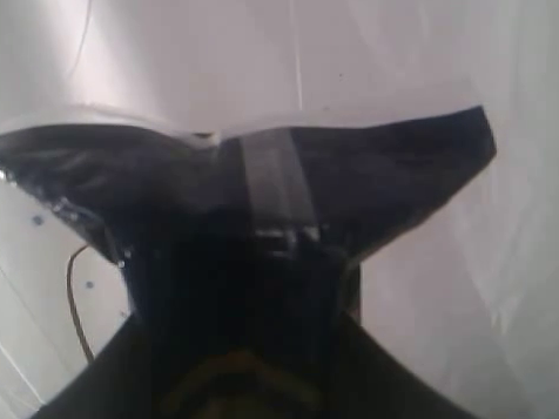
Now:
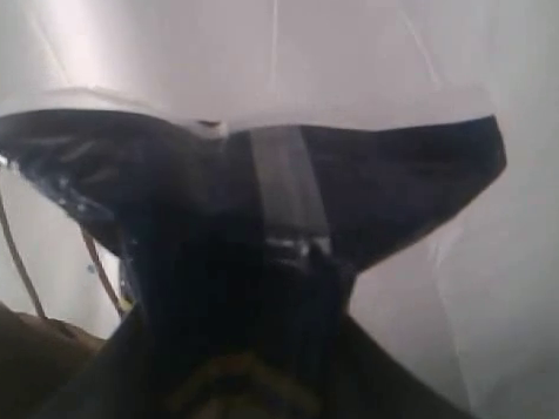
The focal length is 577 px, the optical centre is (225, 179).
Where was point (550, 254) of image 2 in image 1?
out of view
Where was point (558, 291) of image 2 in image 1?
out of view
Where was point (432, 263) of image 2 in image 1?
[496, 330]
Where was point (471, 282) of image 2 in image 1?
[541, 346]
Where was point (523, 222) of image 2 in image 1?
out of view
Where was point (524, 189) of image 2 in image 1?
out of view
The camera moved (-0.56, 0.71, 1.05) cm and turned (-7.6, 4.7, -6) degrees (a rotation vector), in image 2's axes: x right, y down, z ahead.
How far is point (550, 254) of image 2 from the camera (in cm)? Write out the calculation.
Same point in image 1: out of view, so can't triangulate
Depth by eye ≈ 44.8 cm
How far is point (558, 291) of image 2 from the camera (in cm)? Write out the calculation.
Same point in image 1: out of view, so can't triangulate
Depth by eye ≈ 46.4 cm
